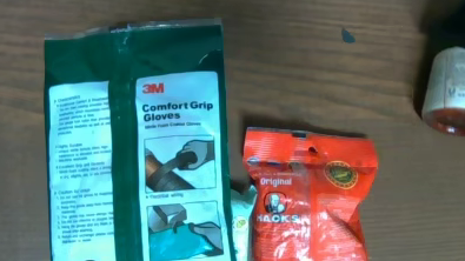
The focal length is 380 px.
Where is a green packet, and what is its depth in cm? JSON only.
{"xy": [134, 75], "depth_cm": 28.2}
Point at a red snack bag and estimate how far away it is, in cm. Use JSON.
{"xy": [312, 171], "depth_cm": 30.1}
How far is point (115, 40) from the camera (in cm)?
29.1
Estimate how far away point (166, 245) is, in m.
0.264
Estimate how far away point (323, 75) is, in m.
0.343
